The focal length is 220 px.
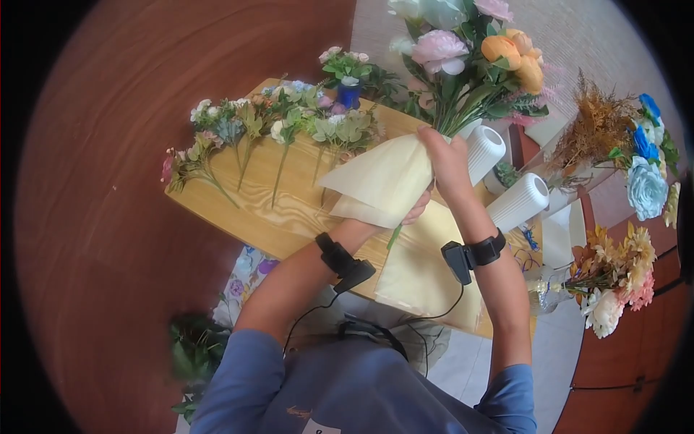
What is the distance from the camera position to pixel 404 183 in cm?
29.7

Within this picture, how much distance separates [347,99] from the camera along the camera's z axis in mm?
635

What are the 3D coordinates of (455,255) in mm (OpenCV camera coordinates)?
(149, 43, 307)

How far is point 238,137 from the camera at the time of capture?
0.55 m

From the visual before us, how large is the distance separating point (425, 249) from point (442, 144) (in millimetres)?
271

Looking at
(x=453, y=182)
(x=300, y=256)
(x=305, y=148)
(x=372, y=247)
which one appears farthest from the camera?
(x=305, y=148)

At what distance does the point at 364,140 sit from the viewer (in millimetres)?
576

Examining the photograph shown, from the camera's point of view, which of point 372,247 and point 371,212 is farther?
point 372,247

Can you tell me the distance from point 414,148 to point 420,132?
2.5 centimetres

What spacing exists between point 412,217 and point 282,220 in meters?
0.30

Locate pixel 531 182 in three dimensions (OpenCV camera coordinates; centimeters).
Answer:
(40.3, -10.3, 38.7)

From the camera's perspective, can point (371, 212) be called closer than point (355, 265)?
Yes

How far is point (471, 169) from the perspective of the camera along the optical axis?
18.31 inches

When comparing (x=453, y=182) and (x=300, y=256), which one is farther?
(x=300, y=256)

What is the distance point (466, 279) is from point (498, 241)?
0.254 feet

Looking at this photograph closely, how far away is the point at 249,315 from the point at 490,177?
0.73m

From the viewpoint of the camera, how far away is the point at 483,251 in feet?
0.94

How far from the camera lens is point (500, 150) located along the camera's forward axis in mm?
417

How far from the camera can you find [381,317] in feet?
3.55

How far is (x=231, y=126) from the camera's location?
54.5 cm

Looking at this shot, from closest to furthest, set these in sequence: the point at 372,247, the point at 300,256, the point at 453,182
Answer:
the point at 453,182, the point at 300,256, the point at 372,247

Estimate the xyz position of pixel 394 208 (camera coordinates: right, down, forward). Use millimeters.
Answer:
(54, -26, 307)

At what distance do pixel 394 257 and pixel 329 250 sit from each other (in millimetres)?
205
